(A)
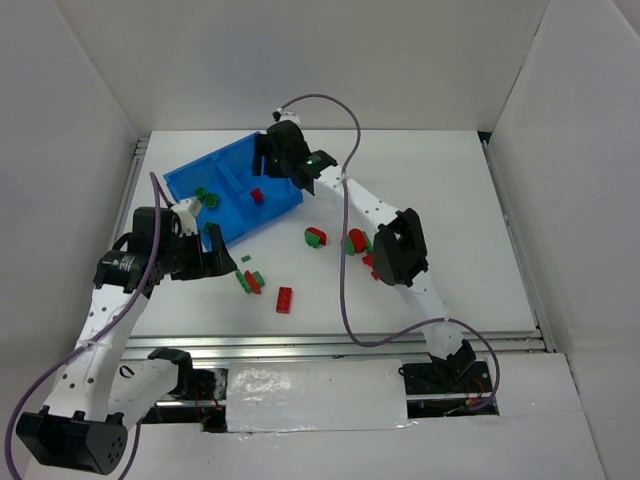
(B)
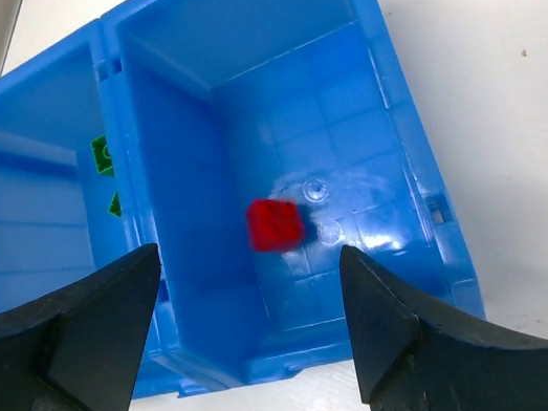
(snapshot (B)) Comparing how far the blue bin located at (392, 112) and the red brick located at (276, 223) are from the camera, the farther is the red brick.
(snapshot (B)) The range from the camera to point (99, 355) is 3.8 in.
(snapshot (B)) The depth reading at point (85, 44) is 9.8 in.
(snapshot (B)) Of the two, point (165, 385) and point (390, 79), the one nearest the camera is point (390, 79).
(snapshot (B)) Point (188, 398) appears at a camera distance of 12.8 in.
